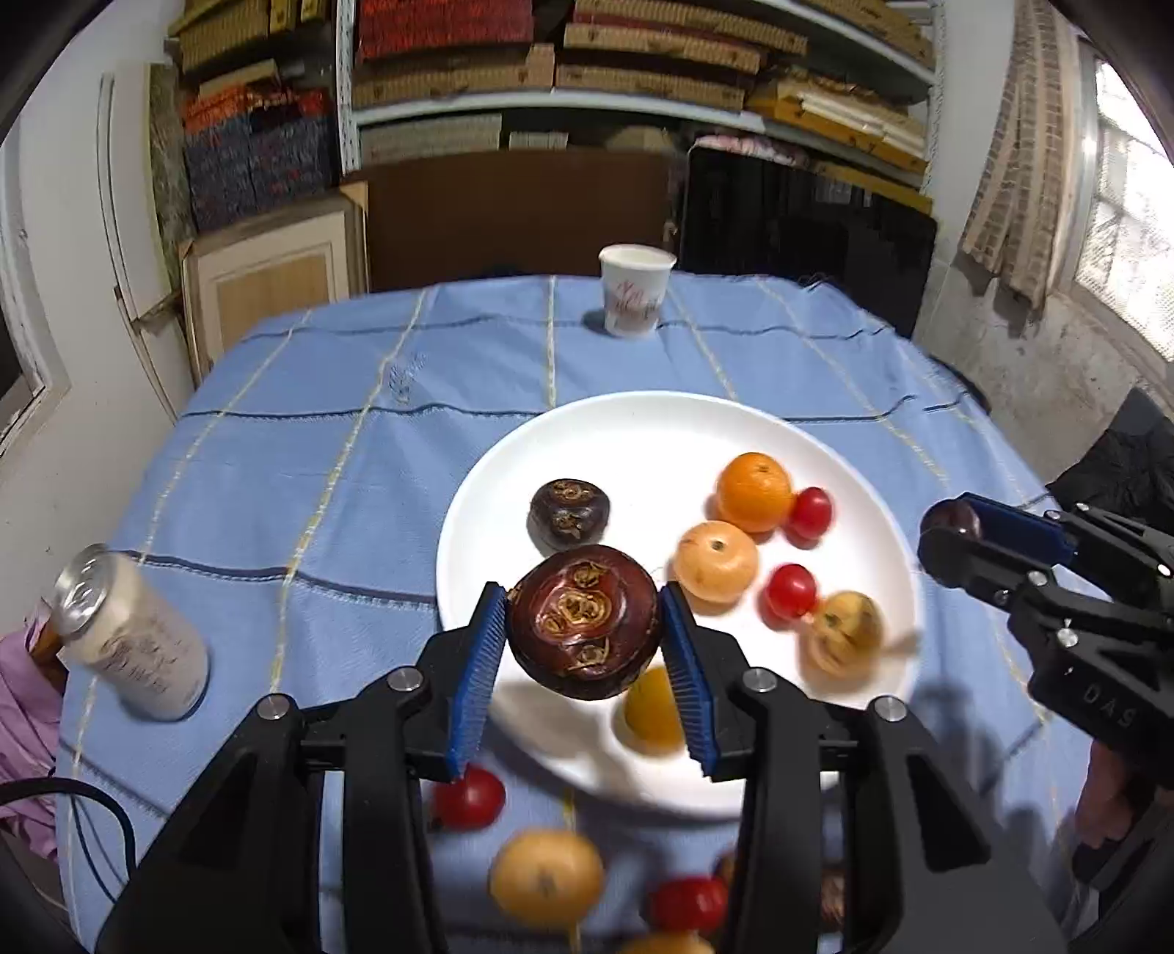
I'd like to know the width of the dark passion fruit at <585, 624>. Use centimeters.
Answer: Approximately 3.7cm.
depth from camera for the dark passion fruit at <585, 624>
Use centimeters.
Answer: Approximately 10.4cm.
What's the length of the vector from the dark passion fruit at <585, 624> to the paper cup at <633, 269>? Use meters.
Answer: Approximately 0.360m.
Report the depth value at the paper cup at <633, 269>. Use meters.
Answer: Approximately 0.377m.
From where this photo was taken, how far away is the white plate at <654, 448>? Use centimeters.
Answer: Approximately 29.3cm.
